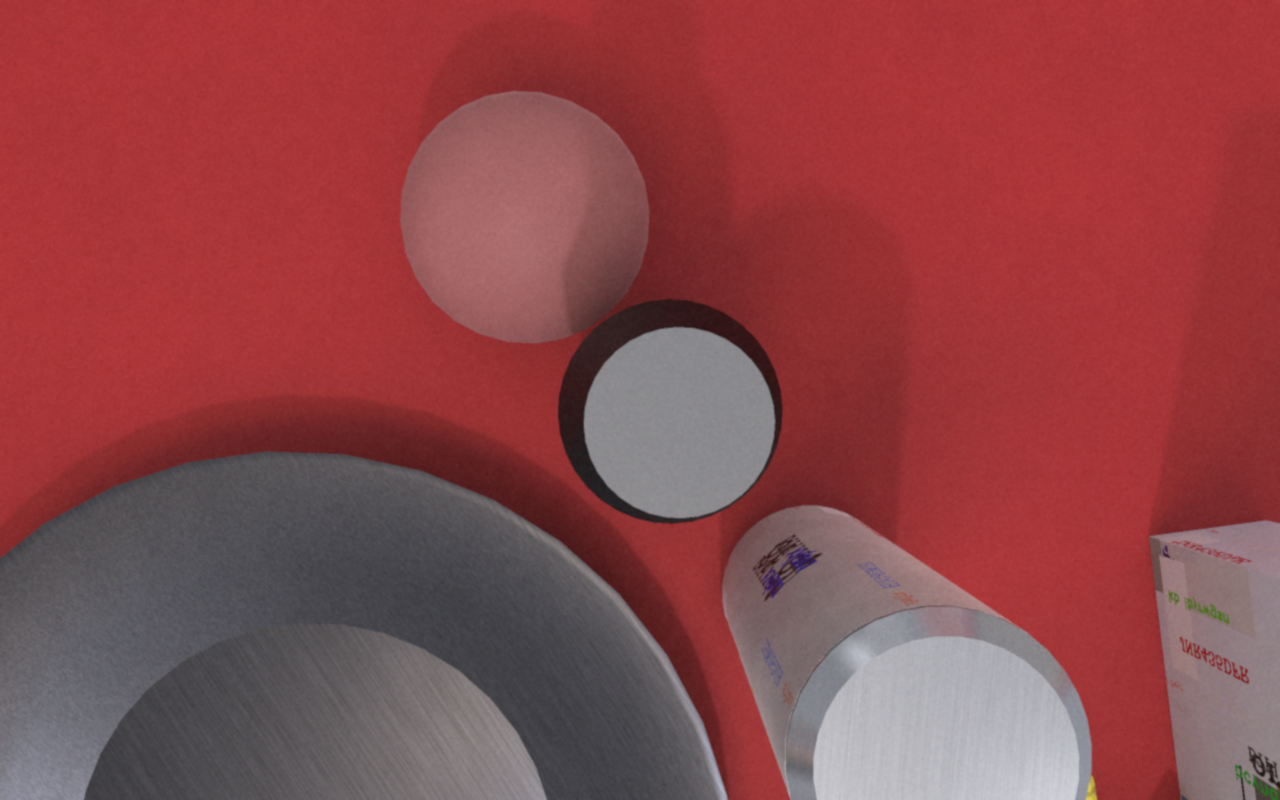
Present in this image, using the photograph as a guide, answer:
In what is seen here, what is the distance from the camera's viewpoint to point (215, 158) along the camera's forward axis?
0.290 m

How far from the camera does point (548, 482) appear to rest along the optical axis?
0.962ft

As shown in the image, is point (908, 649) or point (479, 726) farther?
point (479, 726)

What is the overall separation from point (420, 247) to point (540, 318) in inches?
1.36

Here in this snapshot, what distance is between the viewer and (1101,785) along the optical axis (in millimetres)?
296

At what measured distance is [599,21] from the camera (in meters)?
0.289

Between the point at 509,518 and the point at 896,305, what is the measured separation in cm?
13.4

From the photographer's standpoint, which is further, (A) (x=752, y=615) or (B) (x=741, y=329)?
(A) (x=752, y=615)

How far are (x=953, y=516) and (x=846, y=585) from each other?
0.118 m

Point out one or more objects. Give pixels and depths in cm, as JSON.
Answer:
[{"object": "ball", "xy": [524, 217], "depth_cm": 22.5}, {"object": "bottle", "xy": [670, 411], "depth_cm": 14.9}]

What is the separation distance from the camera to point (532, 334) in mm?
247

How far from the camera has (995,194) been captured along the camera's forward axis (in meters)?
0.291

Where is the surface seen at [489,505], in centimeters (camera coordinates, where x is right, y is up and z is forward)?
(-4.3, -3.0, 27.0)

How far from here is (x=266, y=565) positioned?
0.284m

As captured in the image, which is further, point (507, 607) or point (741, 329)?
point (507, 607)

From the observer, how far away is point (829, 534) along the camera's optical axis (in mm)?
239

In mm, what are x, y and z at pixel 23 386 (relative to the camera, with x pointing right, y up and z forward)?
(-190, 4, 292)

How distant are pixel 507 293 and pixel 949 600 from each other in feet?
0.410
